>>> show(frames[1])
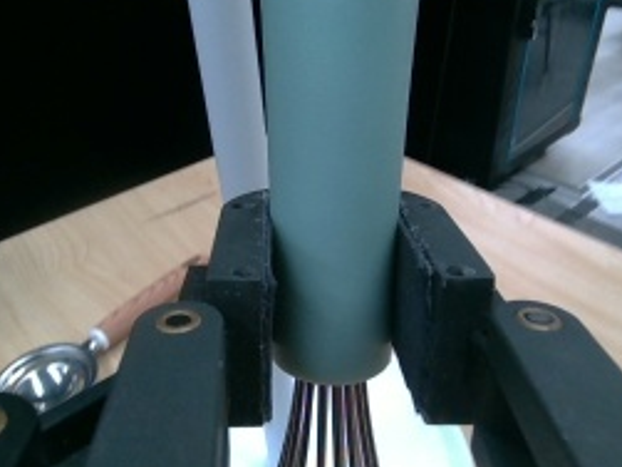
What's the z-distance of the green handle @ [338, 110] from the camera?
3.2 inches

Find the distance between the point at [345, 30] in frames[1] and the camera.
3.0 inches

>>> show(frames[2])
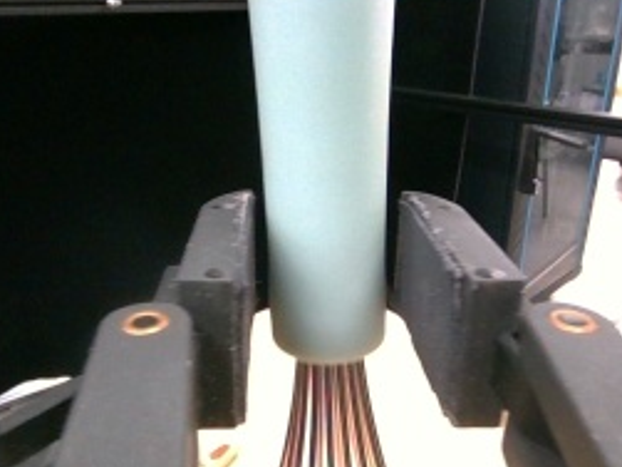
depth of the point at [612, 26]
65.3 inches

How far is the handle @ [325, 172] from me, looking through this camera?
3.5 inches

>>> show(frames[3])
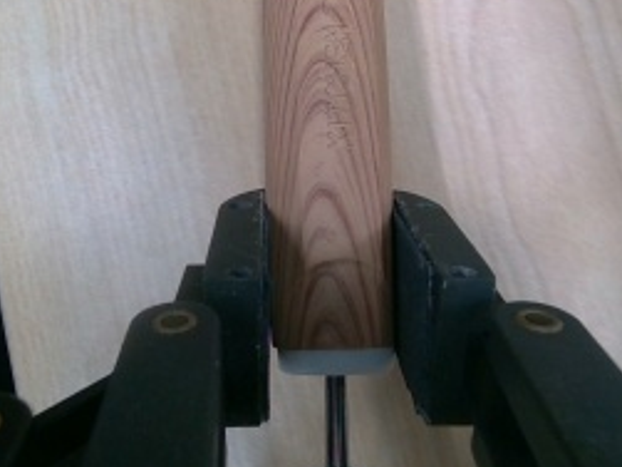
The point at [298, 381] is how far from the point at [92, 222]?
2.3 inches

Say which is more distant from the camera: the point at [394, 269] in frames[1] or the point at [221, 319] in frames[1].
the point at [394, 269] in frames[1]

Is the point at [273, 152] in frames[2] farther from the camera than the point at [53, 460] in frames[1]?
yes

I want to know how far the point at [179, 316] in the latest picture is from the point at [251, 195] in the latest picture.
1.8 inches

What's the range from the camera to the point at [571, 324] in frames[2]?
2.8 inches

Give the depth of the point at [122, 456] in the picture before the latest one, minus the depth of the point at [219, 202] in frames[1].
-20.2 inches

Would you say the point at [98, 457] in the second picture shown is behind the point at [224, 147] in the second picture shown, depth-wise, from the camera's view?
no

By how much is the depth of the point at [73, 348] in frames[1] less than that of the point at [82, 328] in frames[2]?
33.1 inches

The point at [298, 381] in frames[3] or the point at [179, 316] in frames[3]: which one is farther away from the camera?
the point at [298, 381] in frames[3]

